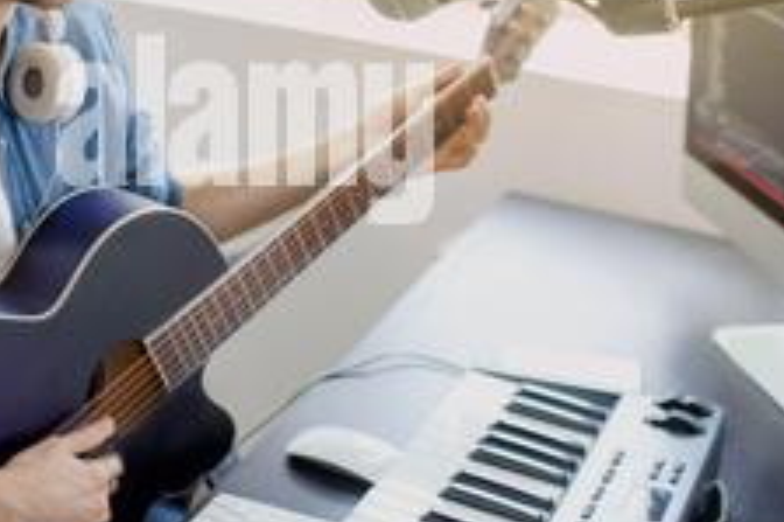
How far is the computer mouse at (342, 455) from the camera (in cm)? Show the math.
Endpoints: (293, 436), (390, 469)
True span ≈ 9.3 cm
Span in pixels = √((390 - 293)² + (469 - 436)²) = 102 px
Focal length ≈ 1480 px
Depth = focal length · true span / span in pixels = 1480 · 9.3 / 102 = 134.9 cm
